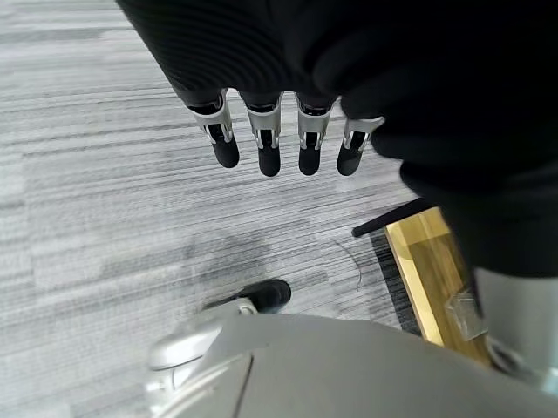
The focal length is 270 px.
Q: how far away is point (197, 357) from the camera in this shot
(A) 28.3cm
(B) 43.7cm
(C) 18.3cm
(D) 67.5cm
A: A
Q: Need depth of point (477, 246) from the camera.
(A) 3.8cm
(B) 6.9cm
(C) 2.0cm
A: B
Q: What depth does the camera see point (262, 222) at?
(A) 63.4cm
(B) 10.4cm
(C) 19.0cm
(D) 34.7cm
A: A
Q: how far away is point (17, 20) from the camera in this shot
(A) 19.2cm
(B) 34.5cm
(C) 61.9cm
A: C
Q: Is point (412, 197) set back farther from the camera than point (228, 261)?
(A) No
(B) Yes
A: B
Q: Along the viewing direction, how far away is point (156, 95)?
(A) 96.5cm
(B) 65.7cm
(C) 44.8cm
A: B
